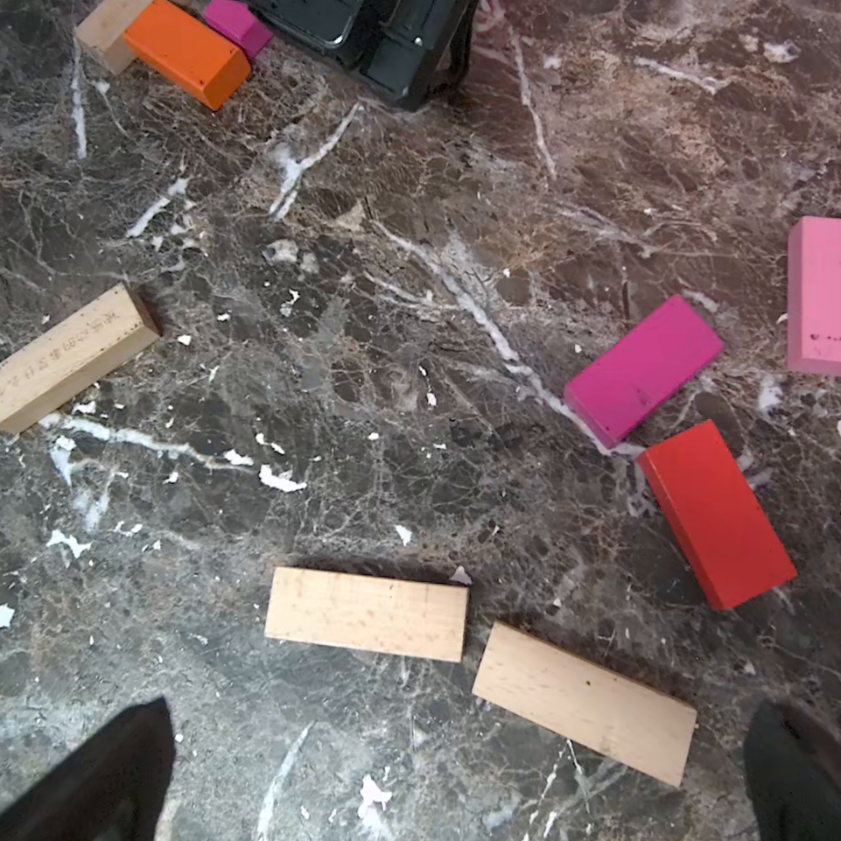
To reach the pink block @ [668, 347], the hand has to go right.
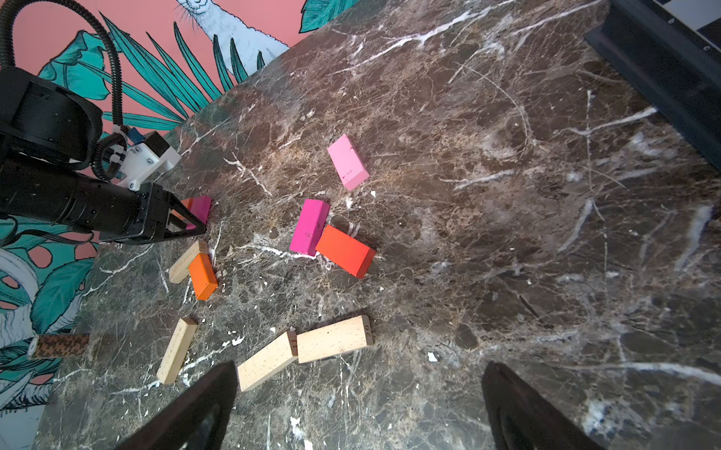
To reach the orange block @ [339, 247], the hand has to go left.
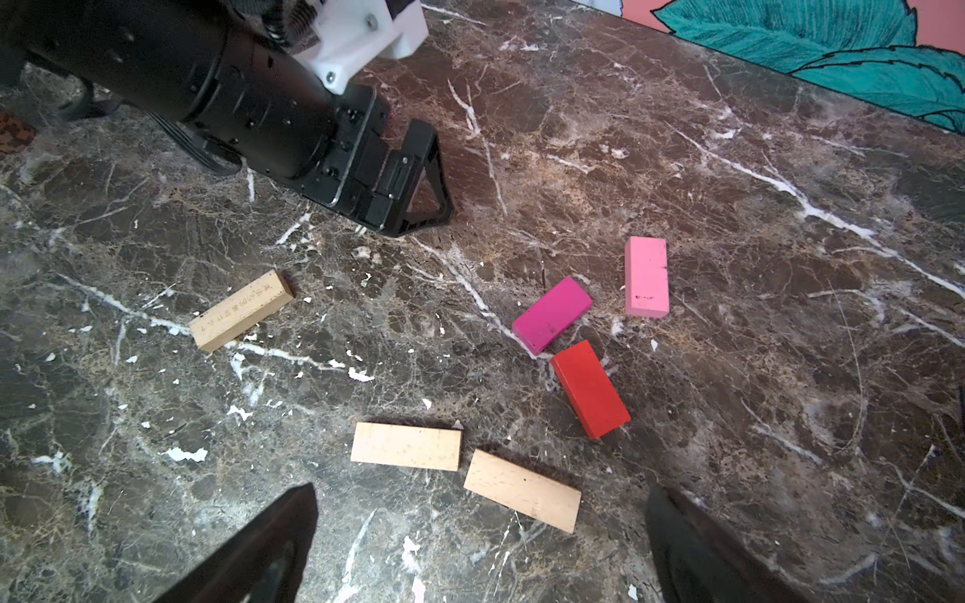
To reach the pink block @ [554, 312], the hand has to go right.
